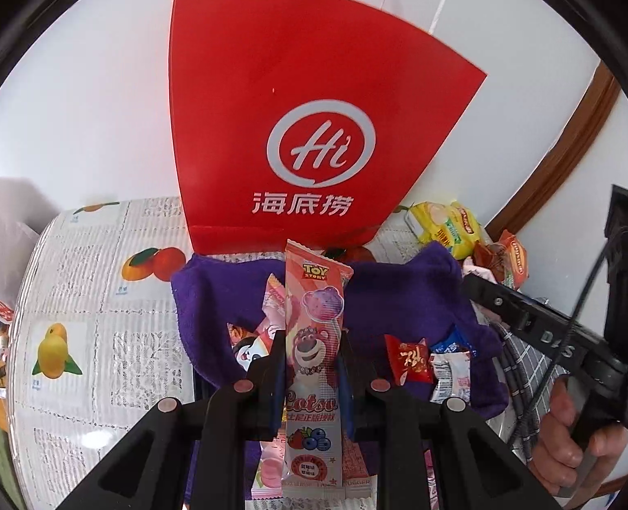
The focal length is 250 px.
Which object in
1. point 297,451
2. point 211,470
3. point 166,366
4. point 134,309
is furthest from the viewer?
point 134,309

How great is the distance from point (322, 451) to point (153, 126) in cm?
33.9

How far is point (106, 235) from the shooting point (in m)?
0.248

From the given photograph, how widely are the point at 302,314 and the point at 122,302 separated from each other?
0.227 m

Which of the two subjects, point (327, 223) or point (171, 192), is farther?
point (171, 192)

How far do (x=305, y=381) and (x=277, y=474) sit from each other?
117 mm

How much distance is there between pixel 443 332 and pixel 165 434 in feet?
1.052

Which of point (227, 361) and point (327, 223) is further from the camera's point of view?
point (327, 223)

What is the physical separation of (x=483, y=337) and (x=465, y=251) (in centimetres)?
16.1

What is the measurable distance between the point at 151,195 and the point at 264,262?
218mm

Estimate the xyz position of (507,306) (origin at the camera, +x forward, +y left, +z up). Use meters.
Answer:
(0.119, -0.121, -0.029)

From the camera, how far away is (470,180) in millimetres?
423

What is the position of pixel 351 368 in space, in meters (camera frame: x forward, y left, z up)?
(0.084, -0.014, -0.041)

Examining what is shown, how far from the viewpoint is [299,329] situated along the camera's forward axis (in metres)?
0.103

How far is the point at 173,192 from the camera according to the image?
312 mm

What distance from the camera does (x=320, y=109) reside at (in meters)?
0.151

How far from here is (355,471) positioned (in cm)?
7.2

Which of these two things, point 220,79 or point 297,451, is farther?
point 220,79

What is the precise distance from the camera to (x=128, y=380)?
0.164m

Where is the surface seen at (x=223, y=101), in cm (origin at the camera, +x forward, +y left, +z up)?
(13.1, 5.7, 10.0)

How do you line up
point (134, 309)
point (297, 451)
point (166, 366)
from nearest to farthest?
point (297, 451) < point (166, 366) < point (134, 309)

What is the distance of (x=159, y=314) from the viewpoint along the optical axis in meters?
0.215

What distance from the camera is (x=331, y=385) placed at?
9.3cm
